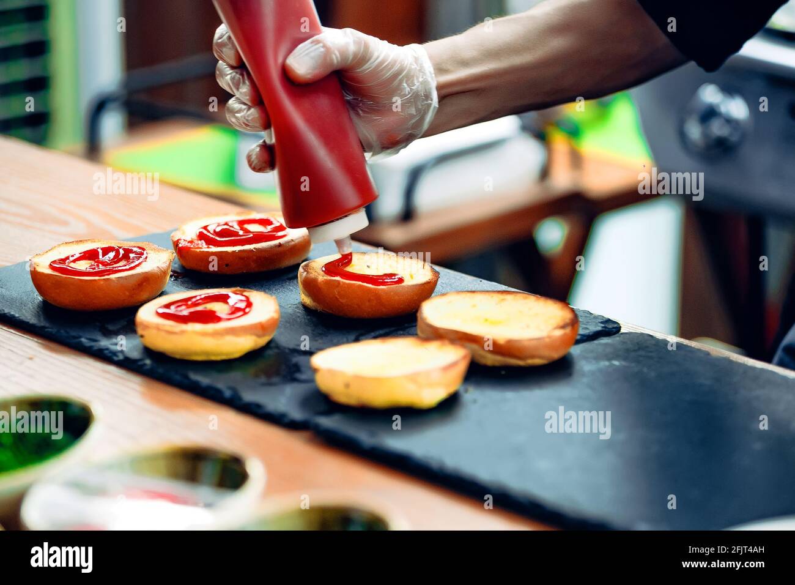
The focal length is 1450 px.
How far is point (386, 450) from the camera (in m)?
0.760
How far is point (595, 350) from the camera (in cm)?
88.2
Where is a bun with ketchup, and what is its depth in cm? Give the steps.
Pixel: (208, 323)
Edge pixels: (135, 328), (278, 318)
Apparent size = √((278 - 135)² + (328 - 318)²) = 143 px
Actual size ≈ 8.5 cm
Distance = focal length × actual size / apparent size = 1450 × 8.5 / 143 = 86.2 cm
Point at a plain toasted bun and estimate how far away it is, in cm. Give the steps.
Pixel: (501, 325)
Edge pixels: (416, 316), (575, 335)
Apparent size = √((575 - 416)² + (335 - 316)²) = 160 px
Actual size ≈ 9.6 cm
Distance = focal length × actual size / apparent size = 1450 × 9.6 / 160 = 87.0 cm
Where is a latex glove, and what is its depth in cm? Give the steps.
Pixel: (364, 82)
Edge pixels: (218, 82), (436, 92)
Apparent size = √((436 - 218)² + (92 - 82)²) = 218 px
Actual size ≈ 15.0 cm
Distance = focal length × actual size / apparent size = 1450 × 15.0 / 218 = 99.8 cm
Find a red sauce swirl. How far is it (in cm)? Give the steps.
Pixel: (236, 233)
Edge pixels: (179, 240), (286, 227)
Apparent size = √((286 - 179)² + (240 - 227)²) = 108 px
Actual size ≈ 7.5 cm
Distance = focal length × actual size / apparent size = 1450 × 7.5 / 108 = 100.7 cm
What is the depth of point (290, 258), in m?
0.998
